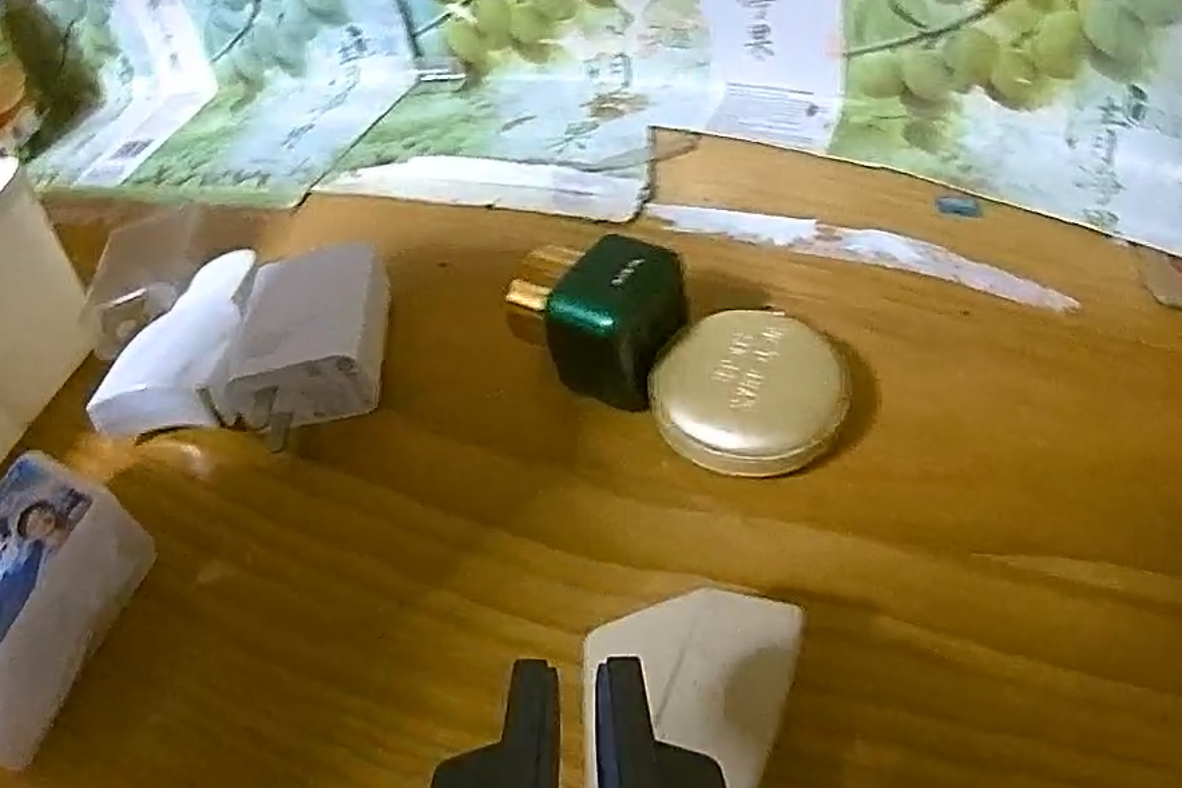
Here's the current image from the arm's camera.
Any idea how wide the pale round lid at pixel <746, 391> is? approx. 2.1 inches
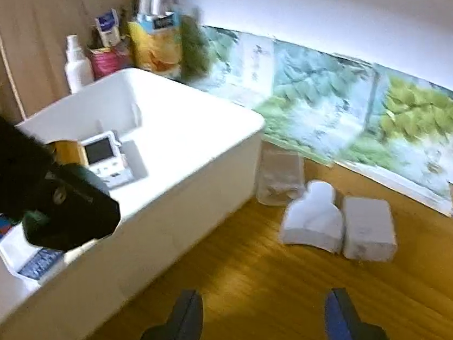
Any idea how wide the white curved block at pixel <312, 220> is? approx. 2.1 inches
